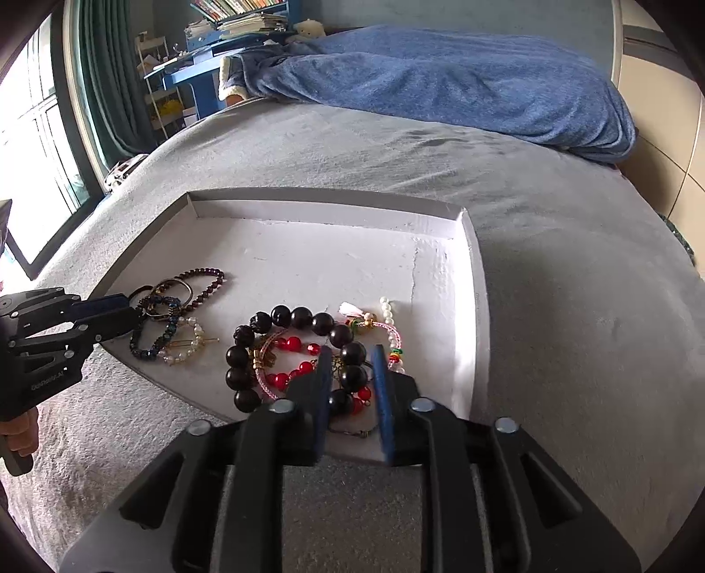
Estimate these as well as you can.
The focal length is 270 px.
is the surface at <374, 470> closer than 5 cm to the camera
no

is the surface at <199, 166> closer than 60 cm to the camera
yes

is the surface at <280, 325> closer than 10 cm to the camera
no

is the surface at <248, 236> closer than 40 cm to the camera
yes

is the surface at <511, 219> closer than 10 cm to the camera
no

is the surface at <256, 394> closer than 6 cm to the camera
no

